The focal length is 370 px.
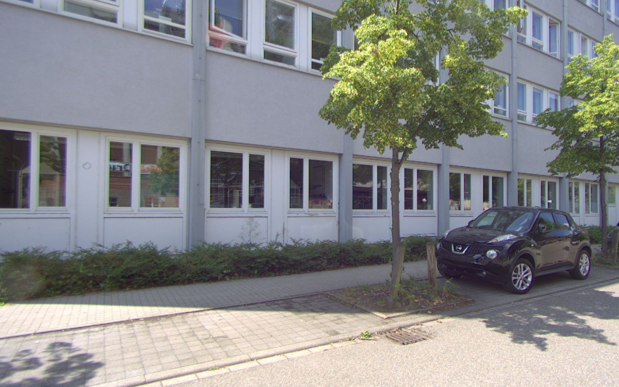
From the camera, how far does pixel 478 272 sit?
673 cm

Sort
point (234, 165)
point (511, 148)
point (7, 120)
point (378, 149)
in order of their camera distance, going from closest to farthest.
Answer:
1. point (378, 149)
2. point (7, 120)
3. point (234, 165)
4. point (511, 148)

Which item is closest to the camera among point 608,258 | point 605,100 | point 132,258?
point 132,258

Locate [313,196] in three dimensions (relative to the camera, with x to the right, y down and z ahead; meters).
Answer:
(0.14, 0.10, 13.12)

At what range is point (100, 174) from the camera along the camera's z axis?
8.55 m

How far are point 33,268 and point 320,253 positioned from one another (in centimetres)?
567

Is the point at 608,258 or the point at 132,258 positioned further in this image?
the point at 608,258

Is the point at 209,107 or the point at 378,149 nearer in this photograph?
the point at 378,149

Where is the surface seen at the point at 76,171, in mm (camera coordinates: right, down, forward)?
(-5122, -461, 8354)

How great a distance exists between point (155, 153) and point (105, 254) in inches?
195

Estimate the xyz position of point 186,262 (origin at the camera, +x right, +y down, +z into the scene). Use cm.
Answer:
(-243, 131, 735)

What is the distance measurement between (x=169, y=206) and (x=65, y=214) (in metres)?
2.13

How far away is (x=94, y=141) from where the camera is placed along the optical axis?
8.53 metres

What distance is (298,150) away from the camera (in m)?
11.1

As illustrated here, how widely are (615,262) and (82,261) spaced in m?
12.6

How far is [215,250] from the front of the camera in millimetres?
8500

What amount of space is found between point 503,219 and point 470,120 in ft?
11.5

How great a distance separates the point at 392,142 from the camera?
5265 mm

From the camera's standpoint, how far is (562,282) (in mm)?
7246

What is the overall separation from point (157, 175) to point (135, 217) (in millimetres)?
1640

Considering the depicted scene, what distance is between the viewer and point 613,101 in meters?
9.80

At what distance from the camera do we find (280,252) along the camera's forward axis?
27.4ft

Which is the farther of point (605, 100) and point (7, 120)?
point (605, 100)
